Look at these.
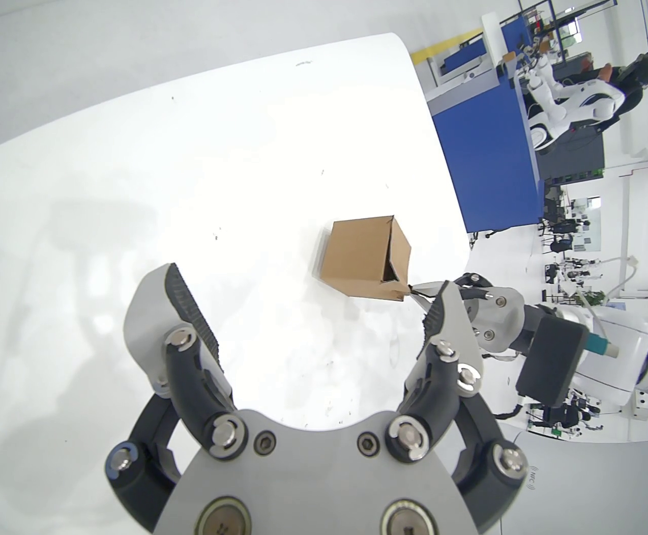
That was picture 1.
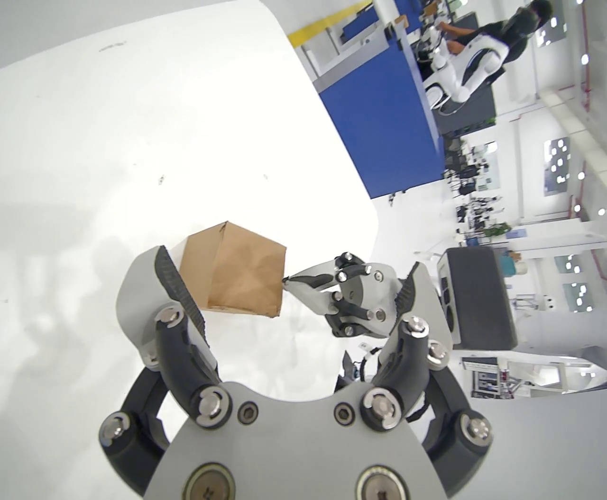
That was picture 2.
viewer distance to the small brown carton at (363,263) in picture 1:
28.3 centimeters
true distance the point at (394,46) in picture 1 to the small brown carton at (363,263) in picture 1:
50.9 centimeters
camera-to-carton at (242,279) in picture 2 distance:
21.7 centimeters
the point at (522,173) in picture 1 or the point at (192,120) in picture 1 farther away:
The point at (522,173) in picture 1
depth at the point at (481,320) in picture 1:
26.8 centimeters
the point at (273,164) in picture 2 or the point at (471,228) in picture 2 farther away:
The point at (471,228) in picture 2
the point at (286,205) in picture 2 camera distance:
39.3 centimeters
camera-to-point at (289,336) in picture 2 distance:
36.3 centimeters
